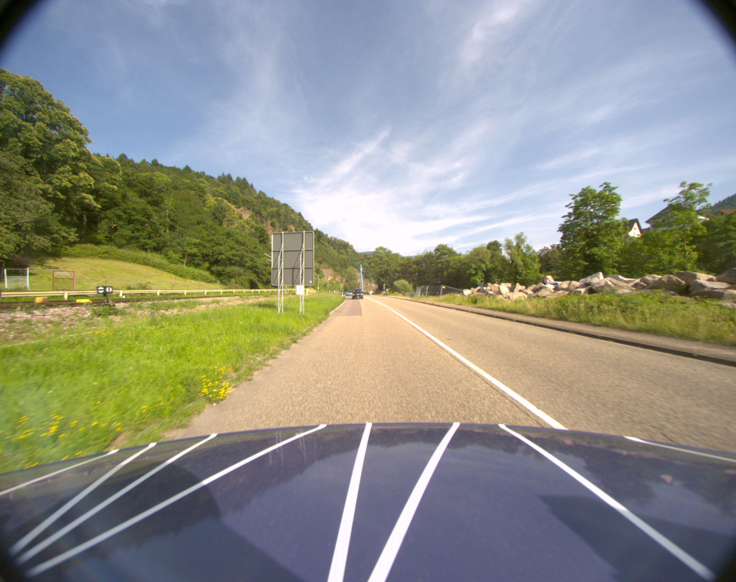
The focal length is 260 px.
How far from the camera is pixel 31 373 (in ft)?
13.1

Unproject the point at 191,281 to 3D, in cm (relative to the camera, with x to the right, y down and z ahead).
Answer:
(-3322, -237, 4815)

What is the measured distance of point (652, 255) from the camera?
28.0 metres

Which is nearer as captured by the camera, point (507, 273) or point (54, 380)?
point (54, 380)

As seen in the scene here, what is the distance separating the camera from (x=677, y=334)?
21.6 feet

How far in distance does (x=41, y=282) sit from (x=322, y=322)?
34358 mm

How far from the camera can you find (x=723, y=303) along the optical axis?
8389 millimetres

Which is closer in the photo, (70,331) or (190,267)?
(70,331)

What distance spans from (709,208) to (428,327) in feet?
103

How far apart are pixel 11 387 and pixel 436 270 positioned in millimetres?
63091

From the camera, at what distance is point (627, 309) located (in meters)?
8.94

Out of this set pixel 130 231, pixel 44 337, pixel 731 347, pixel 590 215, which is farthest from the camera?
pixel 130 231

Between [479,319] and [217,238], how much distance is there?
61125 millimetres

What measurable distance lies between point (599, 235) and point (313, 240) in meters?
35.3

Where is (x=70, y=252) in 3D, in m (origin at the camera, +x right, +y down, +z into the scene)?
(-46.63, -6.43, 40.36)

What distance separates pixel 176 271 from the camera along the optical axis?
4930 centimetres

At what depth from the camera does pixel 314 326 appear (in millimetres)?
11582

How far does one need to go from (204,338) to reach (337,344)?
3.70 m

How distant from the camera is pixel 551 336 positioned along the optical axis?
8.46 m

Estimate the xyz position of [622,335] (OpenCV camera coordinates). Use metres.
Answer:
(7.54, 1.22, 7.70)

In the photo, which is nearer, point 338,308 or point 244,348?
point 244,348

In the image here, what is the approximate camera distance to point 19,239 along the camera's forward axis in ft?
92.5

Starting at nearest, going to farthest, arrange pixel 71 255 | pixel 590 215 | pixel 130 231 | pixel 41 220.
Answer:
pixel 590 215
pixel 41 220
pixel 71 255
pixel 130 231
